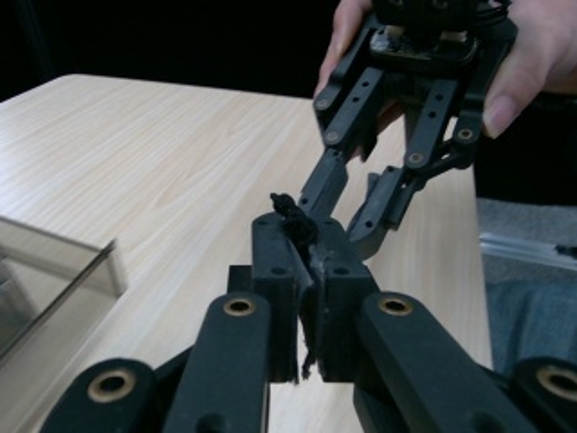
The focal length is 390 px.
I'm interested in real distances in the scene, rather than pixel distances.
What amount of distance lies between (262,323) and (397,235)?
10.28 inches

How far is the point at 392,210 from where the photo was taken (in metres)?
0.171

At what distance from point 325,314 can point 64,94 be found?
0.608 m

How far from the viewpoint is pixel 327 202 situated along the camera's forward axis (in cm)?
17.9

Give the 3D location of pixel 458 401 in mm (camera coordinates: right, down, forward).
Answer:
(22, 24, 51)

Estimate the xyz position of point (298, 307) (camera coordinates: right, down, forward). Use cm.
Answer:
(0.2, 1.9, 8.3)

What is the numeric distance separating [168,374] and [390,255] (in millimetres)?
250

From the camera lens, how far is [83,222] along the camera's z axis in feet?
1.027

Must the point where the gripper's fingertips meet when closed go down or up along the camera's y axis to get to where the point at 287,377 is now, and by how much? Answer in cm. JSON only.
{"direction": "down", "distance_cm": 2.5}

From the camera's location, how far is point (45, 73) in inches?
45.97

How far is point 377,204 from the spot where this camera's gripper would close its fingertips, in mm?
65

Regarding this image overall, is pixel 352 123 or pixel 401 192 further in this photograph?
pixel 352 123

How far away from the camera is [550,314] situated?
0.279 meters

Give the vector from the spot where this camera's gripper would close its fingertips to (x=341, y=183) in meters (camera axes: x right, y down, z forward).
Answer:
(0.023, -0.023, 0.075)

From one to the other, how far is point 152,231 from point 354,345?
0.261m

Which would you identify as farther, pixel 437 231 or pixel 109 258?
pixel 437 231

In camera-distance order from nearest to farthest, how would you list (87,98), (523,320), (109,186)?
(523,320) → (109,186) → (87,98)

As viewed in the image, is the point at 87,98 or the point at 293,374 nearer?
the point at 293,374

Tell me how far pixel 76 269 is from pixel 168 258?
119 millimetres

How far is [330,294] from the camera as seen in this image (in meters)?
0.079

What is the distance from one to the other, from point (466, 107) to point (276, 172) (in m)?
0.229

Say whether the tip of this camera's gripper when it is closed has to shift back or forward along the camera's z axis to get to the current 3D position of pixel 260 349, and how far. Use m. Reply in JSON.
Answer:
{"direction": "back", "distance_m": 0.052}

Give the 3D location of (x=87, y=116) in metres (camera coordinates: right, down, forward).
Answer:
(-0.260, -0.129, 0.487)

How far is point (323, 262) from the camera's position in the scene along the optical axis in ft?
0.283

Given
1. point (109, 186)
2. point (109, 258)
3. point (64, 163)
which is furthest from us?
point (64, 163)

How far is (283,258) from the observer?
88 millimetres

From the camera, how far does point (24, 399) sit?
127 mm
